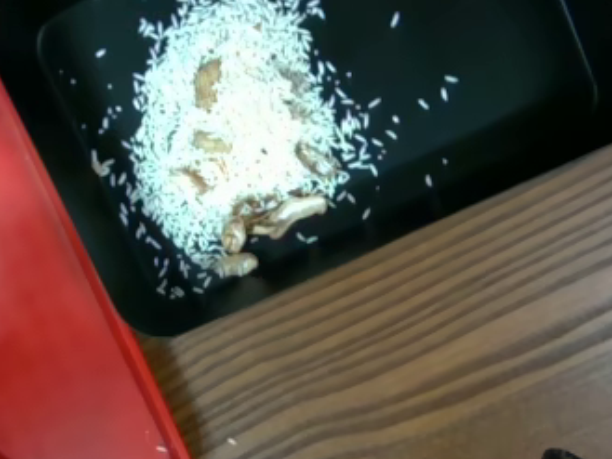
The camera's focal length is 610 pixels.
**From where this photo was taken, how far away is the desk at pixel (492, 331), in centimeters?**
33.0 cm

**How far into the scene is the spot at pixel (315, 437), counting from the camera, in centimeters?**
33.8 cm

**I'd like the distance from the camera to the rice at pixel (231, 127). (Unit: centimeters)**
31.1 cm

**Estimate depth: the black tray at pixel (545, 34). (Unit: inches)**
12.2 in

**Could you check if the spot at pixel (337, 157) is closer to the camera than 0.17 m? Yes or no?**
No

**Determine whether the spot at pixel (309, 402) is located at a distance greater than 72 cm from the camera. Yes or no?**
No

